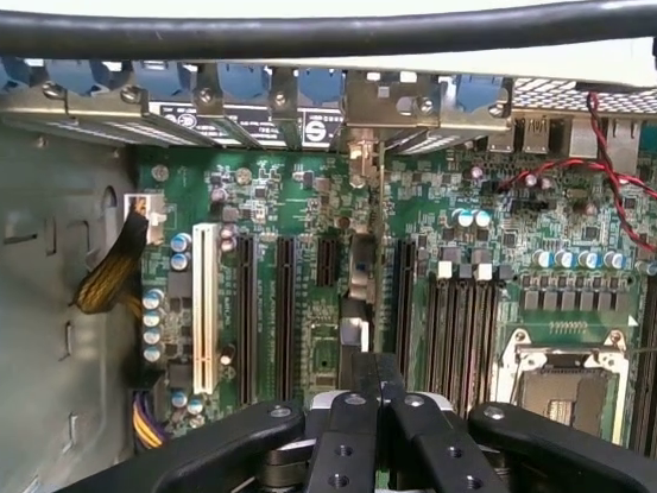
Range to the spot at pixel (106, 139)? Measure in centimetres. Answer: Close to 19.4 centimetres.
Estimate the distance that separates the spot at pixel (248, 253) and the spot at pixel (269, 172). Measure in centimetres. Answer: Roughly 4.2 centimetres in a straight line.
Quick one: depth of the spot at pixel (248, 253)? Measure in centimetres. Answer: Roughly 23.6 centimetres.
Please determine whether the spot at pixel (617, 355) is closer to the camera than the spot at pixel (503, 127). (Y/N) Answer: N
